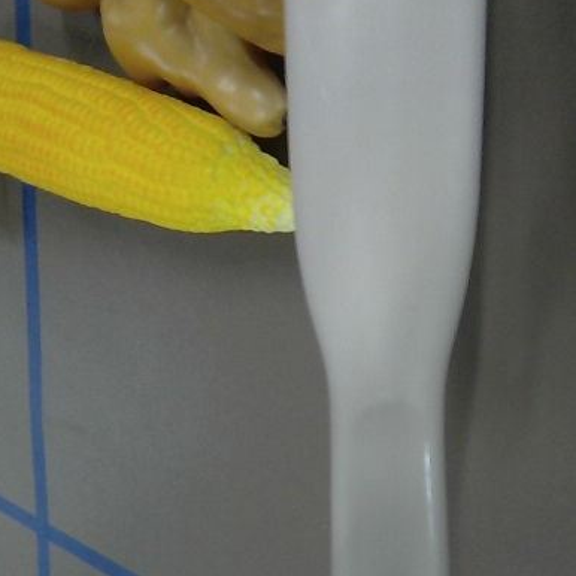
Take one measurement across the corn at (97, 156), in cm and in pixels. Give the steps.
Actual size ≈ 4.6 cm
Edges: (82, 203), (123, 79)
Size in pixels = √((123 - 82)² + (203 - 79)²) = 131 px
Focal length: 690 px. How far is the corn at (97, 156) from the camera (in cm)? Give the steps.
Distance = focal length × actual size / size in pixels = 690 × 4.6 / 131 = 24.2 cm
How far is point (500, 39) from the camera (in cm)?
19.5
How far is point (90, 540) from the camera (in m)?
0.351
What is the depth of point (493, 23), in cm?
19.6
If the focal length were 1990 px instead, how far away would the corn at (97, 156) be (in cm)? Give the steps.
Distance = focal length × actual size / size in pixels = 1990 × 4.6 / 131 = 69.9 cm
